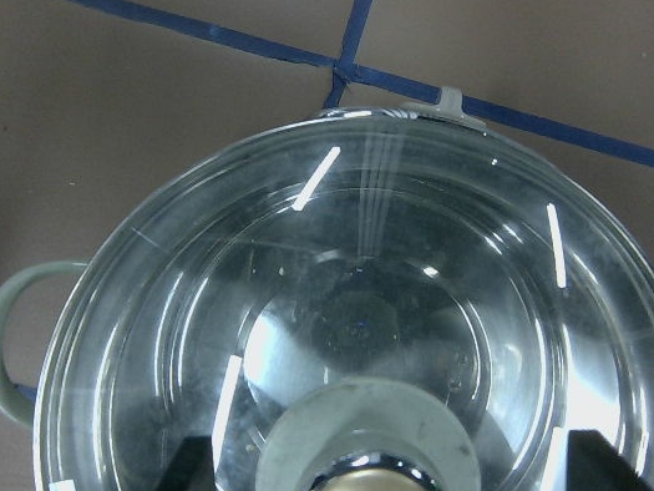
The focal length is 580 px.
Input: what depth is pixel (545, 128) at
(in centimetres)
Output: 33.2
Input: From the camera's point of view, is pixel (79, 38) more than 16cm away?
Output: Yes
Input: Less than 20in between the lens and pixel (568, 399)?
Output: Yes
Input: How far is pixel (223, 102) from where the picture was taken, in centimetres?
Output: 33.8
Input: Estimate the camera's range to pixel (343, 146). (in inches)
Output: 8.2
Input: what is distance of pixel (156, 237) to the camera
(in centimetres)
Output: 21.2
